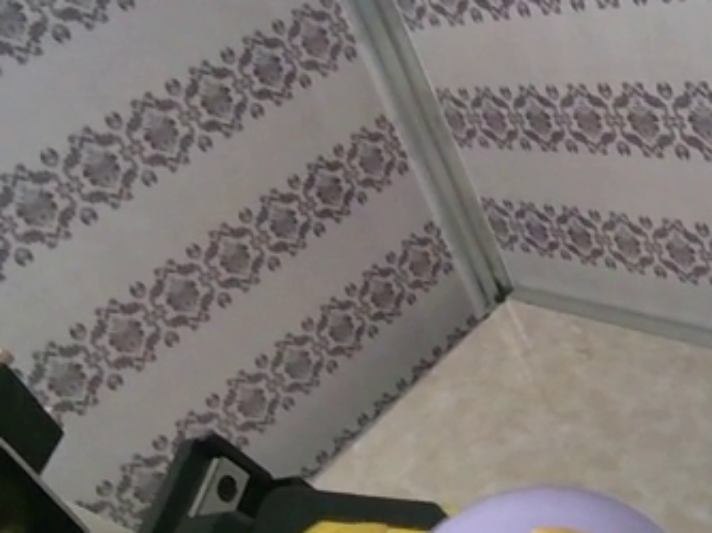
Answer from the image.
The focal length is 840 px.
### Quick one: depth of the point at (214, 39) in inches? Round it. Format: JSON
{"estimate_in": 30}

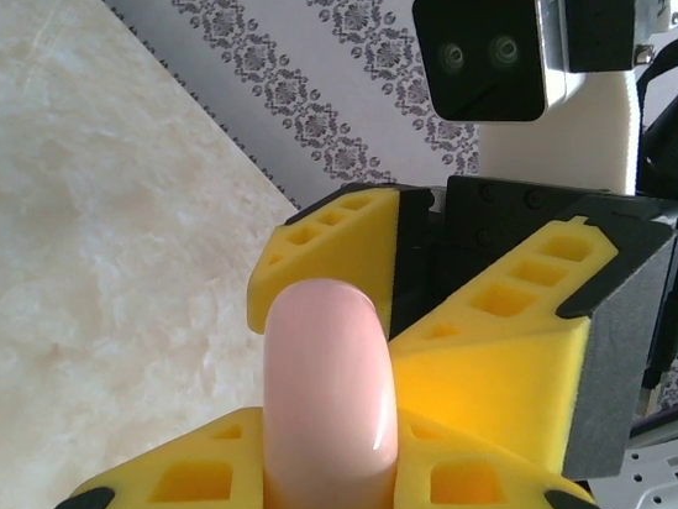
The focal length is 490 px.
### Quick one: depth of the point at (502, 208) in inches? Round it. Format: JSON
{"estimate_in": 6}

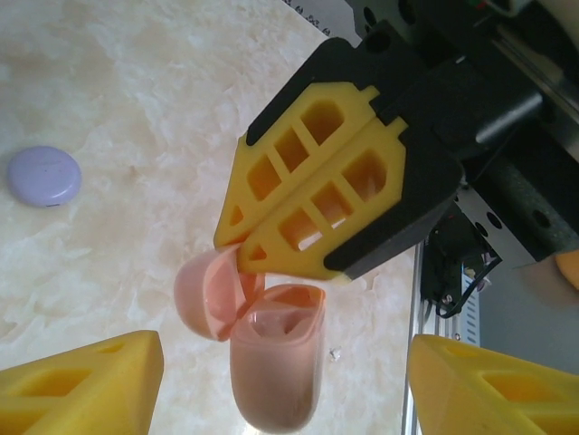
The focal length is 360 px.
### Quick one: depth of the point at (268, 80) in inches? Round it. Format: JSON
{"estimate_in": 18}

